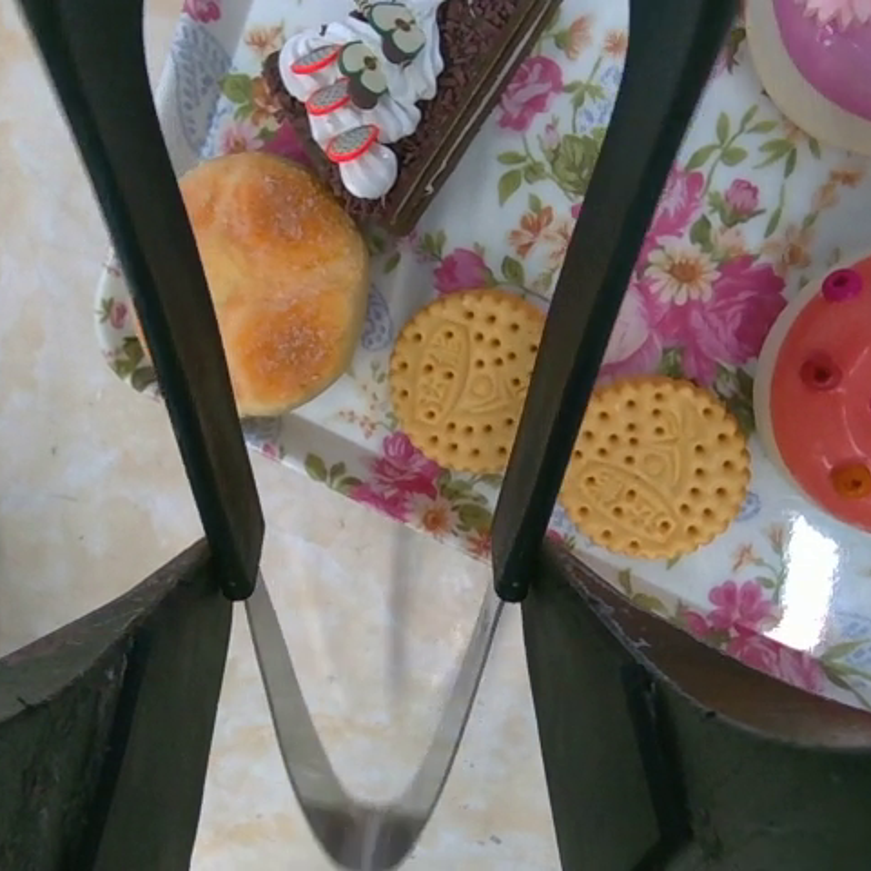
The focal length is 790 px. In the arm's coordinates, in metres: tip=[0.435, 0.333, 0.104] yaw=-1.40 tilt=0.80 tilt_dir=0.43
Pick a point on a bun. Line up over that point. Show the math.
Bun: at (276, 236)
Where the gripper would land: (447, 490)
Offset right in the image ≈ -0.036 m
Offset up in the image ≈ 0.064 m
Image right, in the arm's axes = (cos(yaw), sin(yaw)) = (cos(-1.40), sin(-1.40)) = (0.170, -0.985)
Image up, in the arm's axes = (-sin(yaw), cos(yaw)) = (0.985, 0.170)
Move = offset right * image right + offset up * image up = -0.036 * (0.170, -0.985) + 0.064 * (0.985, 0.170) = (0.057, 0.046) m
Target = tip + move = (0.435, 0.333) + (0.057, 0.046) = (0.492, 0.379) m
Distance to move = sqrt(0.057^2 + 0.046^2) = 0.073 m
Lined up already (within 0.02 m)? 0.073 >= 0.02, so no
